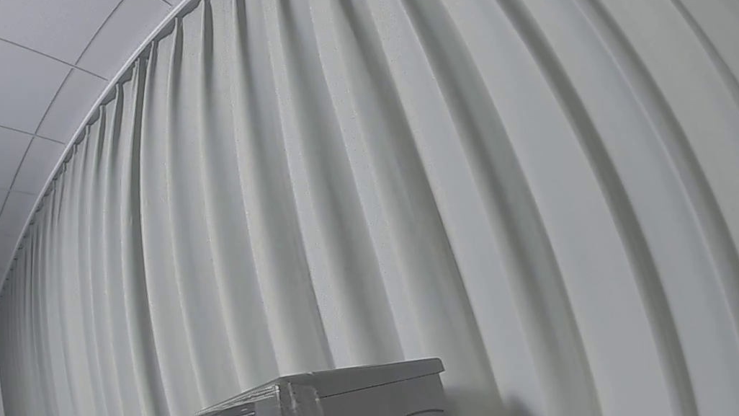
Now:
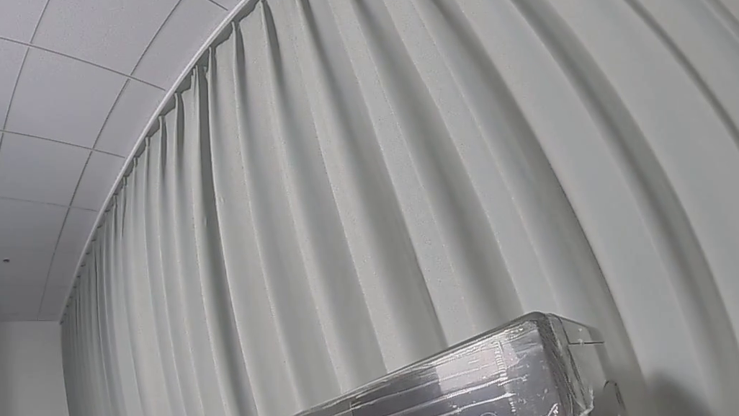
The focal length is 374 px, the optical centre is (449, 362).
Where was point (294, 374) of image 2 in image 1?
[200, 375]
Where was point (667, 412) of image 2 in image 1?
out of view
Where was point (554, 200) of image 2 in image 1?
[430, 229]
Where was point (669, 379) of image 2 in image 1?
[521, 403]
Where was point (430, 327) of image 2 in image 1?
[316, 341]
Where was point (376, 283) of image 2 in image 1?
[270, 297]
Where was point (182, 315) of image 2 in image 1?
[106, 309]
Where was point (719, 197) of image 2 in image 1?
[582, 235]
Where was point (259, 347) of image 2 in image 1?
[172, 347]
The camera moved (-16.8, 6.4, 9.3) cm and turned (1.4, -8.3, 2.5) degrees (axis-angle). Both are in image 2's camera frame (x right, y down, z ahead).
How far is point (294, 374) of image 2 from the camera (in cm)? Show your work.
Match in image 1: (200, 375)
Lens distortion: too large to triangulate
Estimated depth ≈ 108.2 cm
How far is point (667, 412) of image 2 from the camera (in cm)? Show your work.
Match in image 1: out of view, so can't triangulate
Estimated depth ≈ 71.1 cm
